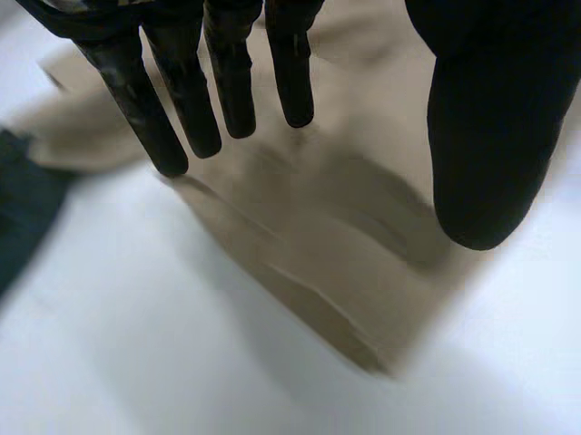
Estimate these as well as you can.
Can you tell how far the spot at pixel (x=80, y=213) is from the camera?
The distance between the lens and the spot at pixel (x=80, y=213) is 26 cm.
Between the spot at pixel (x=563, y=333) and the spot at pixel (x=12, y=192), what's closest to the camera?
Looking at the spot at pixel (x=563, y=333) and the spot at pixel (x=12, y=192), what sits nearer the lens is the spot at pixel (x=563, y=333).
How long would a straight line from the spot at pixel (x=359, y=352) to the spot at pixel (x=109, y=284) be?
The direct distance between the spot at pixel (x=359, y=352) and the spot at pixel (x=109, y=284) works out to 16 cm.
